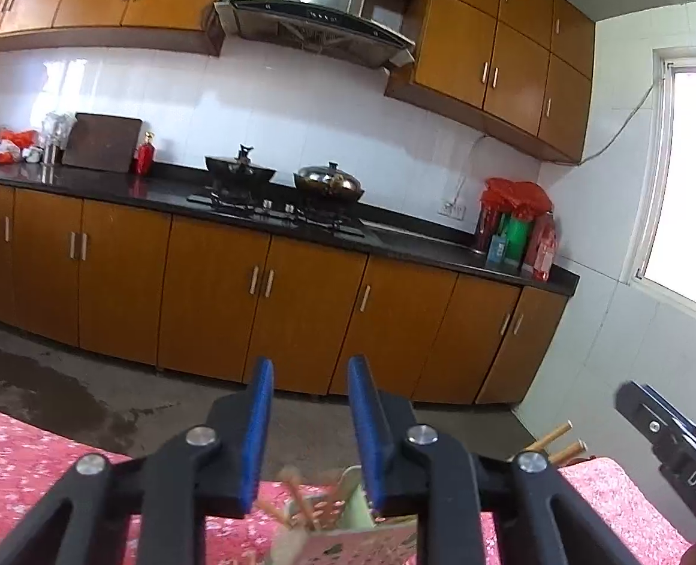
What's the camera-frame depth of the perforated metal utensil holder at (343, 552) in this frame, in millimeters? approx. 236 millimeters
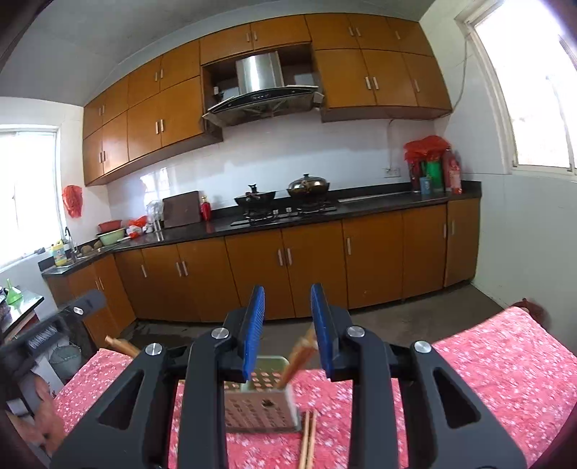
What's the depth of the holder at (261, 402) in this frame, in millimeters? approx. 225 millimeters
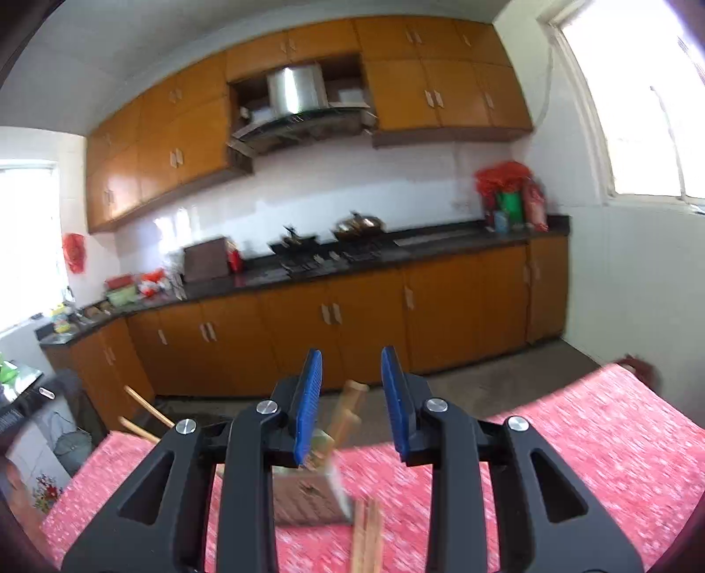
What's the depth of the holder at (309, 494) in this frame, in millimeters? approx. 239 millimeters
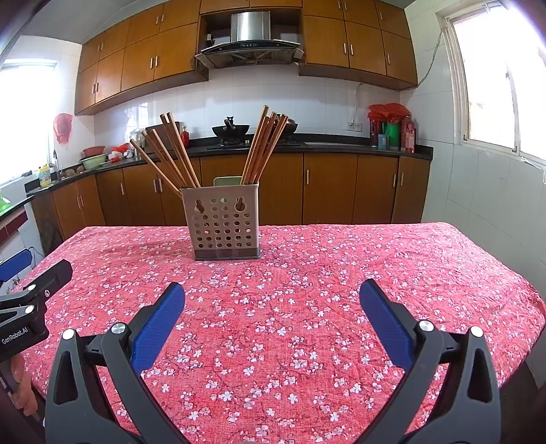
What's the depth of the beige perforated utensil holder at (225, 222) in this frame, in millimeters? approx. 361 millimeters
